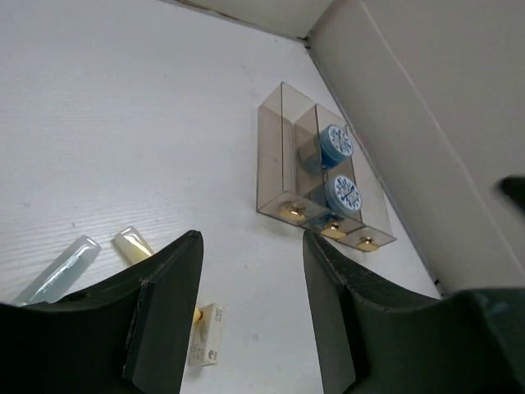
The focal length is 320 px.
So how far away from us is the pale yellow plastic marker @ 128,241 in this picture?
approx. 0.320 m

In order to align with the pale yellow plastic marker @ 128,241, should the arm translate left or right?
left

